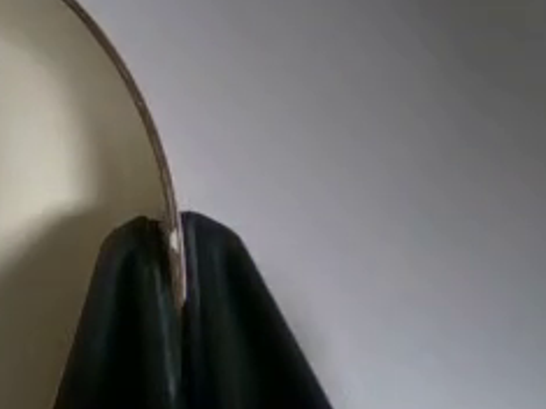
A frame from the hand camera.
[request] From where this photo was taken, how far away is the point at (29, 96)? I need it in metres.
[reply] 0.151 metres
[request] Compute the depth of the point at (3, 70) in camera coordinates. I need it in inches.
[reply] 6.0 inches
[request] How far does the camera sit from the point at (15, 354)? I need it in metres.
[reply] 0.150 metres
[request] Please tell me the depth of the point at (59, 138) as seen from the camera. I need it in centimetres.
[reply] 15.0 centimetres
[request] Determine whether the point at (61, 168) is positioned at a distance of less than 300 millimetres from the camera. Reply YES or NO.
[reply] YES
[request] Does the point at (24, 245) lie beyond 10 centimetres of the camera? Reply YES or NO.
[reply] YES
